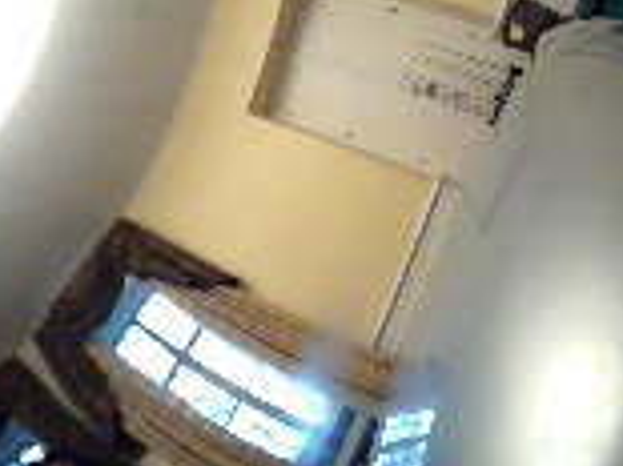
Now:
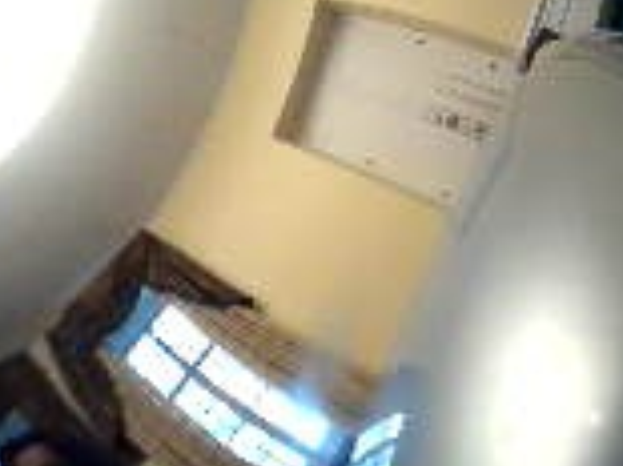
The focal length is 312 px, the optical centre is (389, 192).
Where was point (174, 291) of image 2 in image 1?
[159, 277]
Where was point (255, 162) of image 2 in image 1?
[231, 140]
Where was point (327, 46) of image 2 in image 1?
[299, 16]
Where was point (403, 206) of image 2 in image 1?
[384, 177]
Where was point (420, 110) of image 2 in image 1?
[396, 79]
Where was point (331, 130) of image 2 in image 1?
[307, 102]
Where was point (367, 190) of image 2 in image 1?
[347, 162]
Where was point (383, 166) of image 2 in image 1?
[362, 137]
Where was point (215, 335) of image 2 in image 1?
[203, 318]
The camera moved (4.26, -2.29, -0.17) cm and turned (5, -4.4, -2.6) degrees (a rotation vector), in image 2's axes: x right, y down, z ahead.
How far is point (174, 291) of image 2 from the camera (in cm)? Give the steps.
In image 1: (159, 277)
Lens distortion: too large to triangulate
Depth by eye ≈ 235.1 cm
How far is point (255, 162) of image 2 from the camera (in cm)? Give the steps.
In image 1: (231, 140)
Lens distortion: too large to triangulate
Depth by eye ≈ 300.0 cm
